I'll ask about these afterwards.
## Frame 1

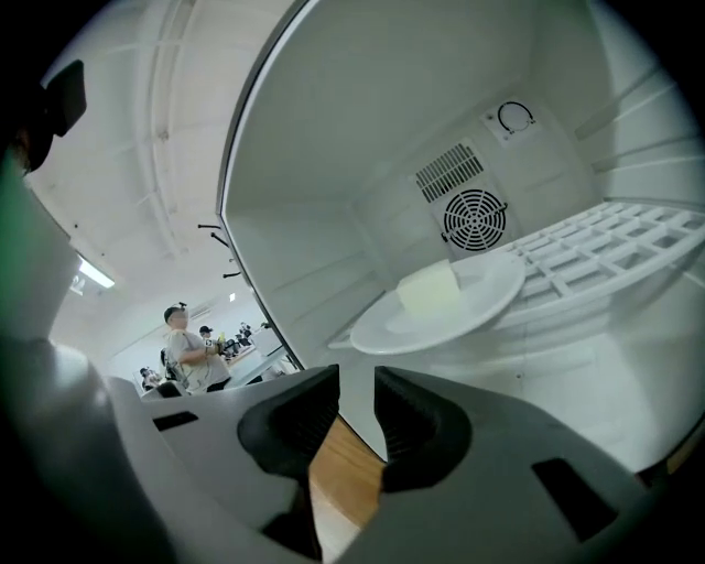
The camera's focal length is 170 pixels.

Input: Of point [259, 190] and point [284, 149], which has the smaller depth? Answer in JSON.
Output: {"value": "point [284, 149]"}
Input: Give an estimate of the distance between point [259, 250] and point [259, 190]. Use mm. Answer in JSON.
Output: {"value_mm": 74}
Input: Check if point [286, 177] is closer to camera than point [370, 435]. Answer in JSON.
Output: {"value": true}
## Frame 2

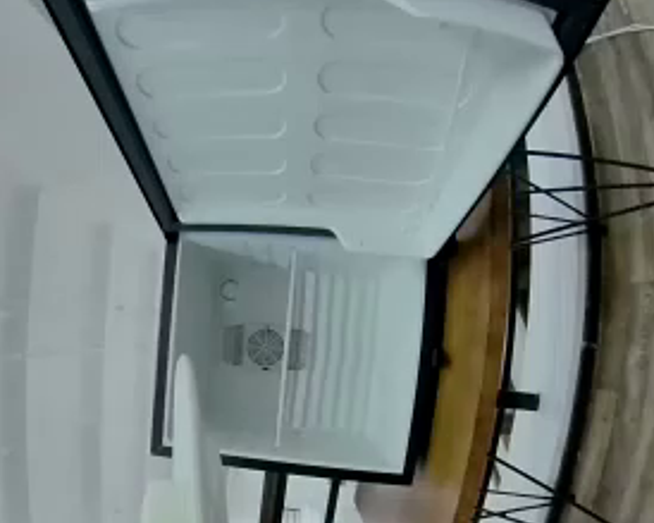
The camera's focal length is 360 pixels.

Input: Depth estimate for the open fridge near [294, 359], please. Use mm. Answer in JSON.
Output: {"value_mm": 861}
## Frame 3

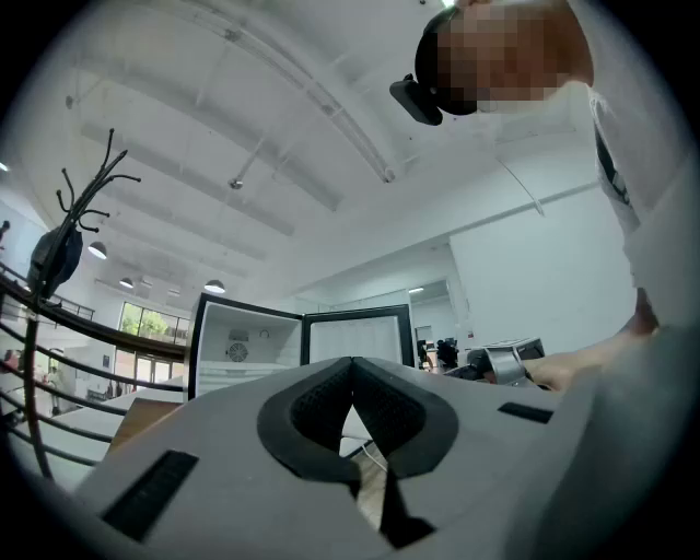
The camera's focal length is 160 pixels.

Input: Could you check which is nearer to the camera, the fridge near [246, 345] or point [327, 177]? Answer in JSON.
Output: {"value": "fridge near [246, 345]"}
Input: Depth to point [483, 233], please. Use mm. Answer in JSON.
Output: {"value_mm": 1747}
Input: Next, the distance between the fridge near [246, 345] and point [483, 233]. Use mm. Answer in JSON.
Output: {"value_mm": 2626}
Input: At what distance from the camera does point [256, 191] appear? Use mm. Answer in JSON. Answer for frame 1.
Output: {"value_mm": 165}
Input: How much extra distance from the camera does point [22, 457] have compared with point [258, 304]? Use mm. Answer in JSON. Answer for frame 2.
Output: {"value_mm": 1697}
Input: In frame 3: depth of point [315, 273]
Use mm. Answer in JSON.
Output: {"value_mm": 3409}
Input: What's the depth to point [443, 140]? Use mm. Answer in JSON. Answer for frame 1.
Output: {"value_mm": 164}
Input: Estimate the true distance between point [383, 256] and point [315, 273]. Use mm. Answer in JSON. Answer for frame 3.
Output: {"value_mm": 1540}
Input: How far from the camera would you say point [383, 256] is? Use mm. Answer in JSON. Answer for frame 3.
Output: {"value_mm": 2539}
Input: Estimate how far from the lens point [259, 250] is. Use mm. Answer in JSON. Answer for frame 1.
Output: {"value_mm": 188}
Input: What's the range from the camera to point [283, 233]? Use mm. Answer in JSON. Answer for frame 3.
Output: {"value_mm": 3863}
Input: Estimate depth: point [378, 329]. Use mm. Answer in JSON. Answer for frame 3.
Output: {"value_mm": 590}
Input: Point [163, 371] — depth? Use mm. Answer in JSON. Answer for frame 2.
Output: {"value_mm": 628}
